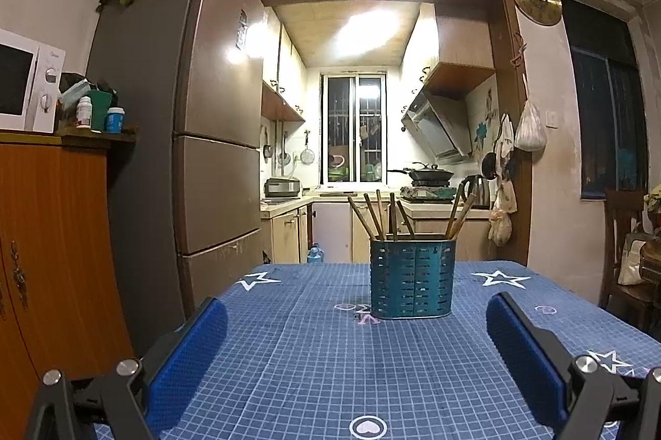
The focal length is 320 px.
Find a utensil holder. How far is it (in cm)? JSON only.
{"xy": [411, 274], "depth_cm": 51.6}
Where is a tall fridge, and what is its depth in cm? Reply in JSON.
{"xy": [183, 193], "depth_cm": 79.1}
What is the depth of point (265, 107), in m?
2.721
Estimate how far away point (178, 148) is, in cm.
78.0
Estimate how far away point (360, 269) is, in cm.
84.4
